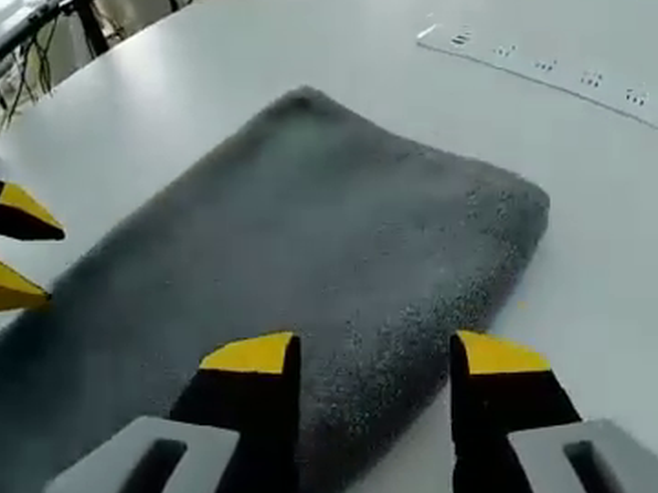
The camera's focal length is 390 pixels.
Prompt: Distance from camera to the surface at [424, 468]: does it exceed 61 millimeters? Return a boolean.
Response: True

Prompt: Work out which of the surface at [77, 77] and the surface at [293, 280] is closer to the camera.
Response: The surface at [293, 280]

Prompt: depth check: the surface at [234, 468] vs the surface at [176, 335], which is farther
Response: The surface at [176, 335]

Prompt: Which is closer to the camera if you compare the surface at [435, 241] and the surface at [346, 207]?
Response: The surface at [435, 241]

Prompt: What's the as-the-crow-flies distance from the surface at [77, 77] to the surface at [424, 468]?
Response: 617 millimeters

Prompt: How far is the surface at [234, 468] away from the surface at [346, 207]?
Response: 147 millimeters

